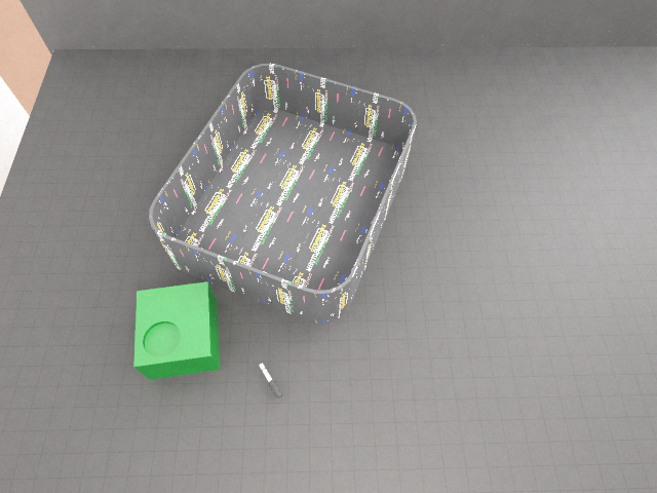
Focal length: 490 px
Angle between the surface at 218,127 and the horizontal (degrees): 90
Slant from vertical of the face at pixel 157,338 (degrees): 90
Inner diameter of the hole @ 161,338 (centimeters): 4.9
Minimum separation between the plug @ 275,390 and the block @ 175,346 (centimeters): 5.6
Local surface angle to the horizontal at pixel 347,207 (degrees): 0
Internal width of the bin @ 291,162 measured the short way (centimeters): 30.1
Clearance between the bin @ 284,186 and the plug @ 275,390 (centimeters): 8.5
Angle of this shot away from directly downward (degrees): 29
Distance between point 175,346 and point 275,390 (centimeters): 14.9
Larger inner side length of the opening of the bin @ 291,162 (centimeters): 36.5
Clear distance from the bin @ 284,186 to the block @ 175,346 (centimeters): 2.2
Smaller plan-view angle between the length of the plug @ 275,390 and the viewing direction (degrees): 34
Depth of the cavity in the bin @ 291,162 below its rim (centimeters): 10.4
